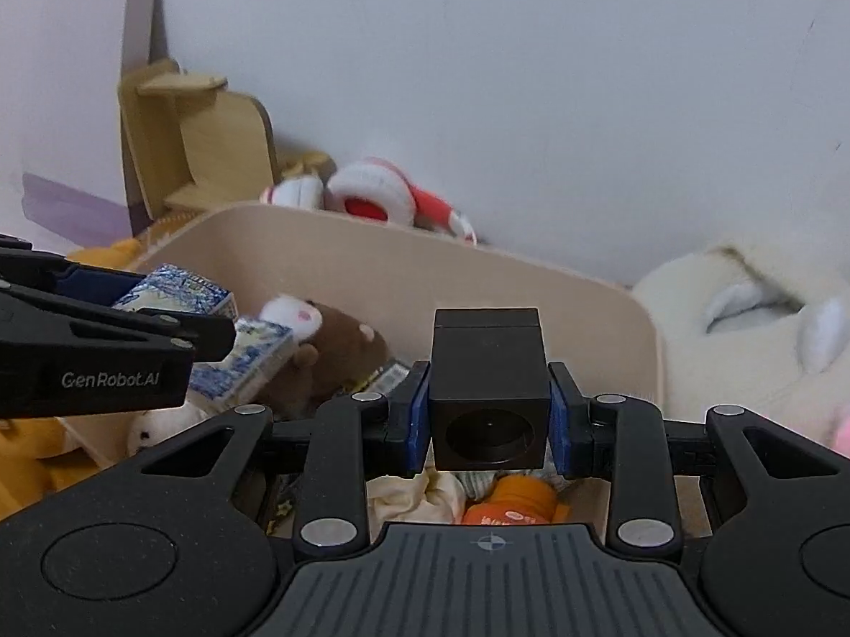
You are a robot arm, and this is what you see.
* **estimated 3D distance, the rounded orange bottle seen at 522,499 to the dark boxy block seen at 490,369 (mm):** 173
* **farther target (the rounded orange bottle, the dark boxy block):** rounded orange bottle
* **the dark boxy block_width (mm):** 27
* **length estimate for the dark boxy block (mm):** 42
